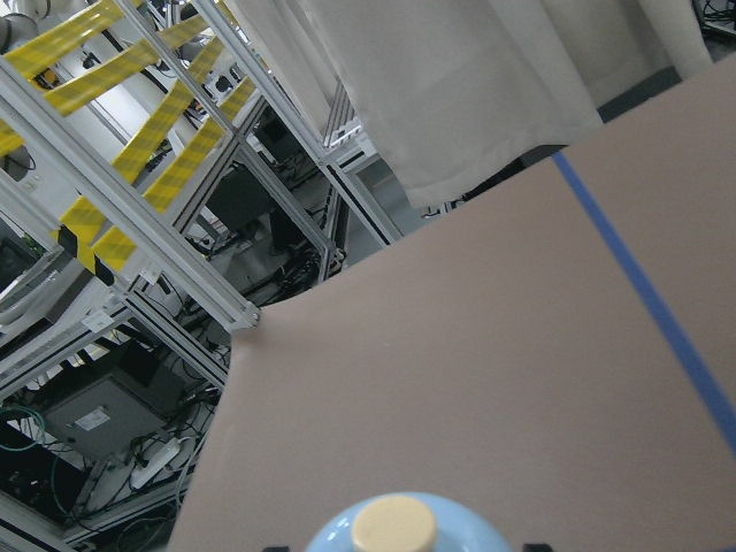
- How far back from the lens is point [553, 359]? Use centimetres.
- Approximately 34.8 cm.
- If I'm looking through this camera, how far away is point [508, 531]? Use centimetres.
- I'd estimate 28.3 cm.
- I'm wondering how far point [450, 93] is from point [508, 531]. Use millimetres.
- roughly 929 mm
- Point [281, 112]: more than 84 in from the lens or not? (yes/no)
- no
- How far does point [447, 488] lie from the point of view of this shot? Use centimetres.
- Close to 32.5 cm.
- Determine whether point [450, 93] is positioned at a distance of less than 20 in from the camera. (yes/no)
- no
